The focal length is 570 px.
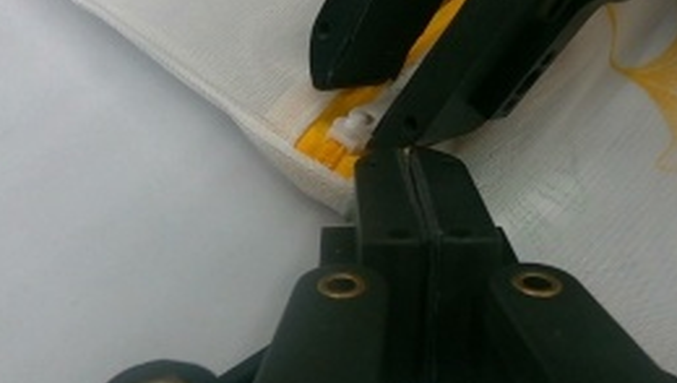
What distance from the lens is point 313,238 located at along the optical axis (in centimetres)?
11.3

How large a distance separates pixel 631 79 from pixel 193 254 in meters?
0.105

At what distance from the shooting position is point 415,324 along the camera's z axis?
0.216 ft

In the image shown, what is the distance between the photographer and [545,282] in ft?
0.197

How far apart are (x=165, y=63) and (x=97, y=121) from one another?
2.0 centimetres

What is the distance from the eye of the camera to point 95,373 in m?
0.104

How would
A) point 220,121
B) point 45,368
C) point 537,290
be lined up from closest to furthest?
point 537,290, point 45,368, point 220,121

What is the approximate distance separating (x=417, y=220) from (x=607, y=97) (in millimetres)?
83

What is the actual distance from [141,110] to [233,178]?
30 millimetres

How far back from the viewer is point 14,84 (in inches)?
5.54

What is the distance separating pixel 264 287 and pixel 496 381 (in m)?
0.058

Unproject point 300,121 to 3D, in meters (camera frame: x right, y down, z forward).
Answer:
(-0.008, -0.015, 0.124)

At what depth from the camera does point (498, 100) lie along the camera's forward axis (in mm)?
102

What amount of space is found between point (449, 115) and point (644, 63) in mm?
60

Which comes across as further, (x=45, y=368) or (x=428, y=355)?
(x=45, y=368)

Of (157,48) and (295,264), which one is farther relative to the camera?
(157,48)

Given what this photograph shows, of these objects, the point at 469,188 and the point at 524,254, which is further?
the point at 524,254

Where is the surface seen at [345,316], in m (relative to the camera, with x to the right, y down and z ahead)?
(0.001, 0.012, 0.056)

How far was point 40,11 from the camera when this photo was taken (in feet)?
0.501

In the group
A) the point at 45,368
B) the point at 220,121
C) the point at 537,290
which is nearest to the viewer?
the point at 537,290

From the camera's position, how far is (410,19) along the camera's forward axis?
0.378 ft

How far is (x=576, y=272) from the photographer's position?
106 mm

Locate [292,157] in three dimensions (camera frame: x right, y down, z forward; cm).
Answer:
(-0.9, -0.6, 11.0)
